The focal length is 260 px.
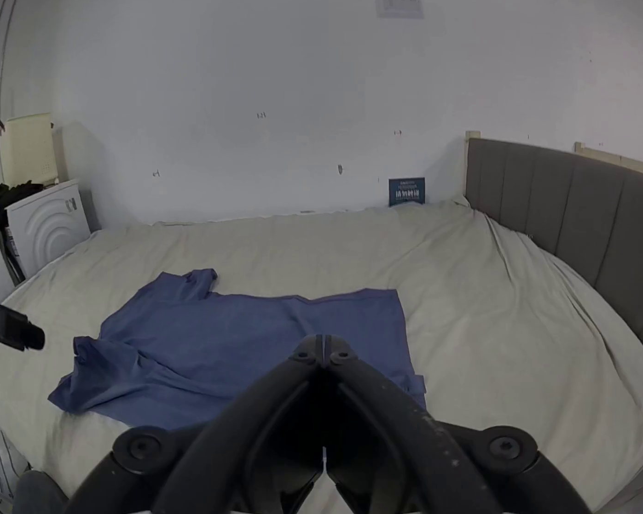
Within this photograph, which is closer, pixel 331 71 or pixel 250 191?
pixel 331 71

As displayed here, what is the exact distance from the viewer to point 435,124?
1010mm

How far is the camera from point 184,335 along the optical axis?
0.472 metres

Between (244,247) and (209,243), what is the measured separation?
16.1cm

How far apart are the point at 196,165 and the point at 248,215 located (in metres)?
0.371

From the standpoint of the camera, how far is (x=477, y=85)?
0.898 metres

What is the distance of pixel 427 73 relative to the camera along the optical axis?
90.3 cm

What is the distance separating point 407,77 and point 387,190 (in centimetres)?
53.8

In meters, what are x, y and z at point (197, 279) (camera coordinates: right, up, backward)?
(-0.312, -0.063, -0.614)

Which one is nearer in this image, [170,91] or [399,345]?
[399,345]

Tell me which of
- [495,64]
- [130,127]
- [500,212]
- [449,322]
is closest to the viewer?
[449,322]

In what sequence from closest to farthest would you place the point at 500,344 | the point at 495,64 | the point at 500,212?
1. the point at 500,344
2. the point at 500,212
3. the point at 495,64

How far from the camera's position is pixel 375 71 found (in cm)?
92.0

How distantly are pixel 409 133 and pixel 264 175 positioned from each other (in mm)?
698

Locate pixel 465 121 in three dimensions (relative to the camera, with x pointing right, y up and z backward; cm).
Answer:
(67.6, 61.8, -98.6)

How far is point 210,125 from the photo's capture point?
3.484 ft

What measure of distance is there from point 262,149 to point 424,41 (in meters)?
0.914

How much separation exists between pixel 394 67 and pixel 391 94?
5.12 inches

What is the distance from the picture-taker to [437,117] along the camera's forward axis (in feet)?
3.256

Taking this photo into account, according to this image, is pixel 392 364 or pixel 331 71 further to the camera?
pixel 331 71

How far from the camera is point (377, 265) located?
0.658 metres

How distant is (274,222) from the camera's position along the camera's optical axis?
105.5 cm

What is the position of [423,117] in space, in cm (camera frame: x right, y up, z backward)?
(46.0, 61.7, -100.0)
